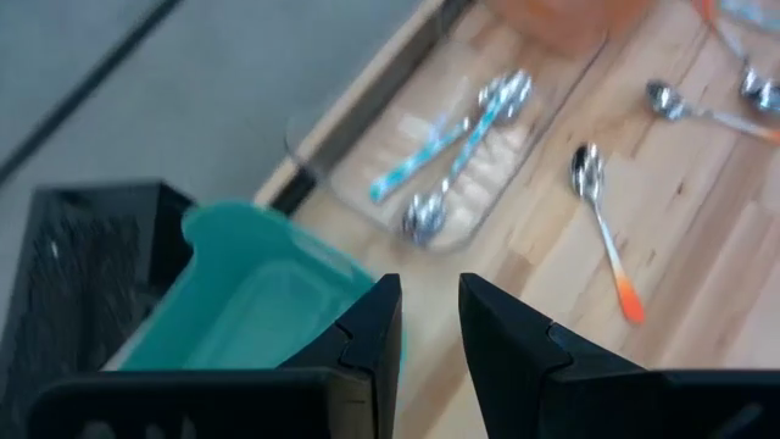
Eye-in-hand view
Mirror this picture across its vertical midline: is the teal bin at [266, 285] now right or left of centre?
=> right
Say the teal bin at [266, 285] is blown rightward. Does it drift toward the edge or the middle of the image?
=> the middle
